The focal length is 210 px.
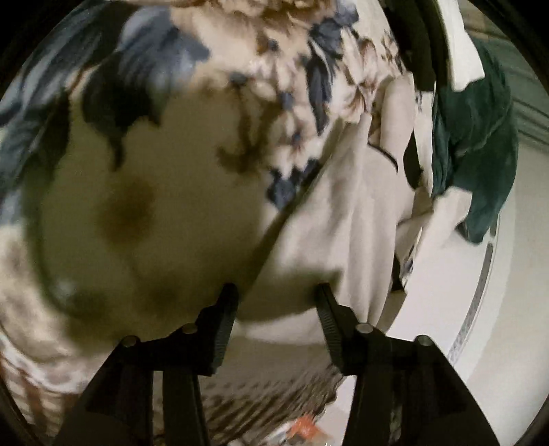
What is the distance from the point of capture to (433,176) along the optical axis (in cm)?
44.6

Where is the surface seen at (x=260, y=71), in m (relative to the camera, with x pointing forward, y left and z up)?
(0.079, 0.007, 0.078)

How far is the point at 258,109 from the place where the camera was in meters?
0.09

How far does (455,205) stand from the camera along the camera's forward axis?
1.694 ft

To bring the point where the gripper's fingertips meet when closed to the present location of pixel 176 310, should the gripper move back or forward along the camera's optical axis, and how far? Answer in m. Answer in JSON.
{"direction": "back", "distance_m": 0.045}

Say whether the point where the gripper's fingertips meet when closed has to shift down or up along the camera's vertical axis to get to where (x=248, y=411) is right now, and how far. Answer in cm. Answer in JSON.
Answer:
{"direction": "down", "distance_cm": 17.4}

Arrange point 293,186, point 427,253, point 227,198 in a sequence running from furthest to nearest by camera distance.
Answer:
point 427,253, point 293,186, point 227,198

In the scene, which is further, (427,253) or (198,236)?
(427,253)

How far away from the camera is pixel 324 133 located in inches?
4.90

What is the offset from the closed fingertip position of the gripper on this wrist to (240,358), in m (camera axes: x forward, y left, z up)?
(0.003, 0.026, -0.057)

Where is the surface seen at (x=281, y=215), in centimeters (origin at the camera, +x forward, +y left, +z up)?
(11.7, -0.3, 1.0)

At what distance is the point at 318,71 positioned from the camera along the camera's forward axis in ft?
0.34

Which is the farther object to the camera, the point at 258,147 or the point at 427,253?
the point at 427,253

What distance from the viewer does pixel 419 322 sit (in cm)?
59.6

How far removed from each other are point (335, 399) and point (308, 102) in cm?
65.2

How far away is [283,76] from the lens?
8.9 cm

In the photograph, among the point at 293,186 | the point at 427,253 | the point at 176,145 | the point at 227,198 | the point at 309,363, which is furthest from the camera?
the point at 427,253

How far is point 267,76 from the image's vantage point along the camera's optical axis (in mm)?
83

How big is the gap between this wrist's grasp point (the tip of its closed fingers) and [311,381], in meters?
0.25

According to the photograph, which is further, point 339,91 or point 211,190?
point 339,91

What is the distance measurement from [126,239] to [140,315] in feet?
0.12

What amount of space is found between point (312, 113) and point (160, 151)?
0.09 metres

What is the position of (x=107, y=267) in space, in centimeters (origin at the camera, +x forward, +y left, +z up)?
(6.0, 6.3, -1.3)

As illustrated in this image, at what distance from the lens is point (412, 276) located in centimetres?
68.0

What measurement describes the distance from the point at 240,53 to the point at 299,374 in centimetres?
30.8

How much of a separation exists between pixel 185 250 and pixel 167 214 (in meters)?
0.02

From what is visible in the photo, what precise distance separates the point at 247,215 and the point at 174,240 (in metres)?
0.04
